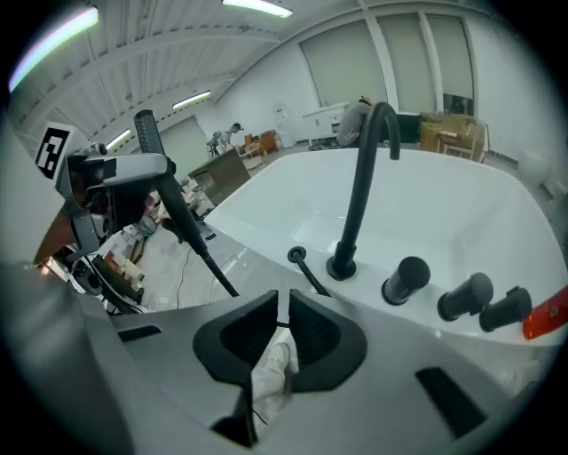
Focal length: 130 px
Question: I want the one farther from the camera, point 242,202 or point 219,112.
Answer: point 219,112

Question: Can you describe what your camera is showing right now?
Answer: I see a white bathtub with a curved black faucet and black knobs on its rim, with my gripper in the foreground, a robotic-looking arm with a black-and-white marker at left, and a cluttered room behind.

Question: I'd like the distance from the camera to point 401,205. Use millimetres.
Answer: ~603 millimetres

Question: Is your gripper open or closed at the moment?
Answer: It's slightly open, with a narrow gap between the jaws.

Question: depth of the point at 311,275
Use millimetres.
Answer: ~236 millimetres

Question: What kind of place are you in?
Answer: I'm in a large, cluttered indoor workspace with white walls and long ceiling lights.

